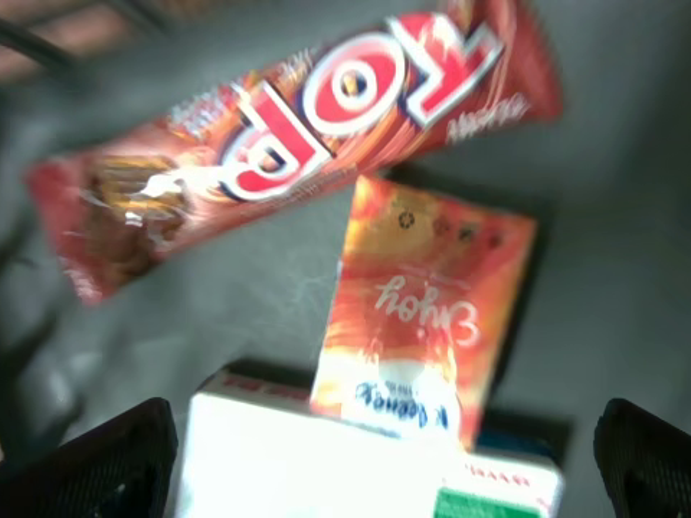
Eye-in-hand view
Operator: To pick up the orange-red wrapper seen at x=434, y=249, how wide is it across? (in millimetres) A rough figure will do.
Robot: It's about 50 millimetres across.
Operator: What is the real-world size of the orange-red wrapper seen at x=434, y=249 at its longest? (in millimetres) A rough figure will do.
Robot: Estimated 73 millimetres.
